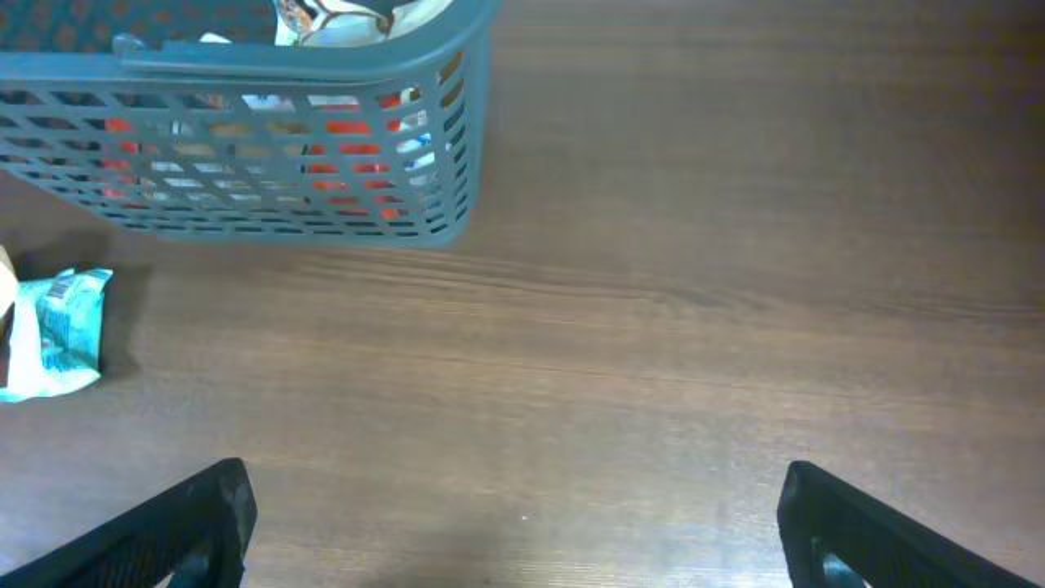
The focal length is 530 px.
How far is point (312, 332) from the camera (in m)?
0.487
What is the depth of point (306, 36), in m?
0.527
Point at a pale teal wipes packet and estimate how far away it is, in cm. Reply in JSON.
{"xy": [56, 327], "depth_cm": 45.9}
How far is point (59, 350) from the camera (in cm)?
45.3
